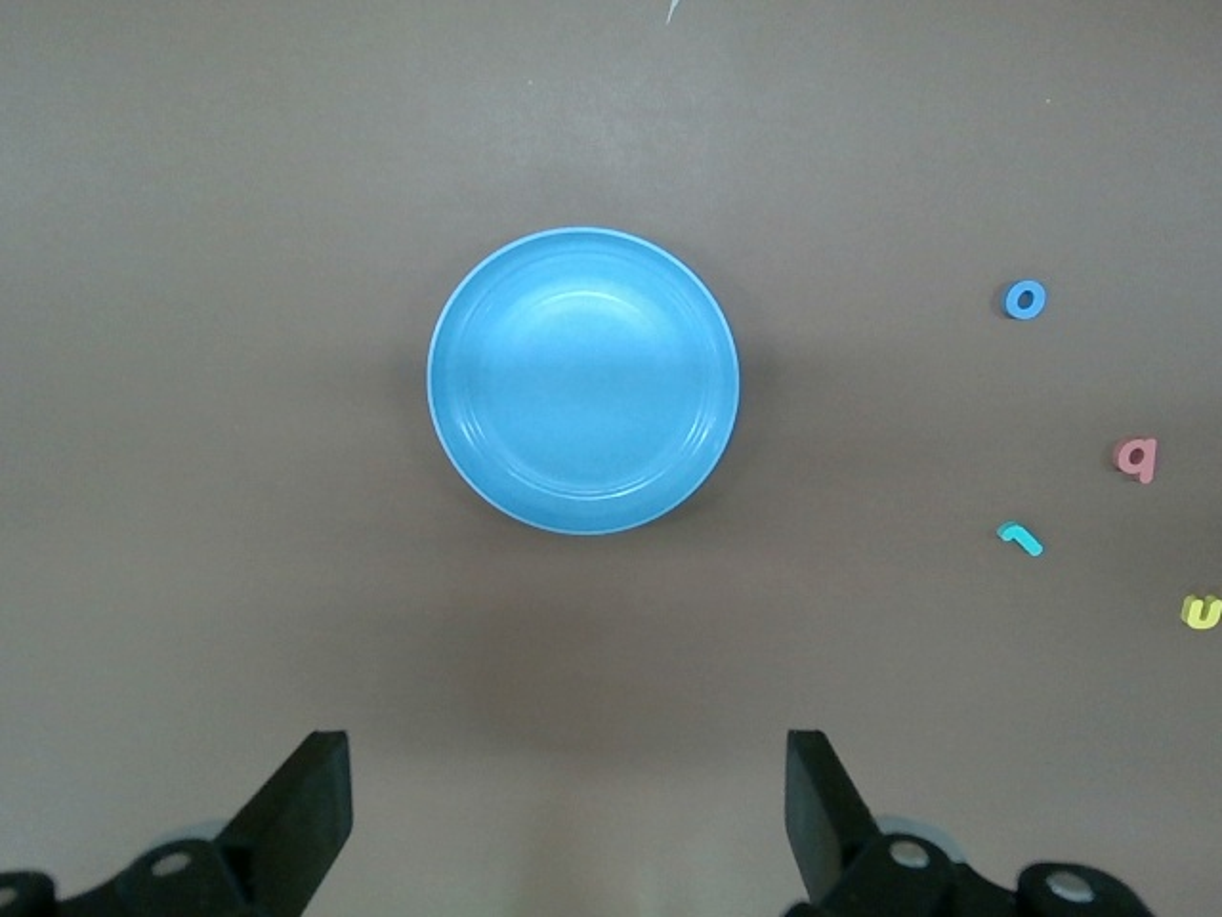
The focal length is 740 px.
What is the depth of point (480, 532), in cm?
52.4
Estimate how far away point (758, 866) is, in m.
0.610
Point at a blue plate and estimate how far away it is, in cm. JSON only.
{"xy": [583, 363], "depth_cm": 48.5}
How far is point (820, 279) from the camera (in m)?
0.474
